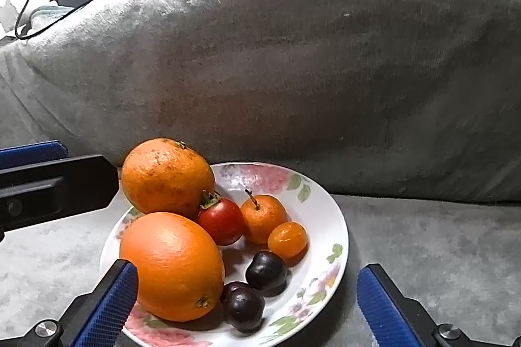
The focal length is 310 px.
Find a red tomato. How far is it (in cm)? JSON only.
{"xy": [221, 217], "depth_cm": 21.2}
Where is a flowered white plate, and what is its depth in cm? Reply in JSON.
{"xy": [204, 341], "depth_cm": 16.5}
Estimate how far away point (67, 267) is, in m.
0.251
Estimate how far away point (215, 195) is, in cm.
22.3
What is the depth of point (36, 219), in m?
0.080
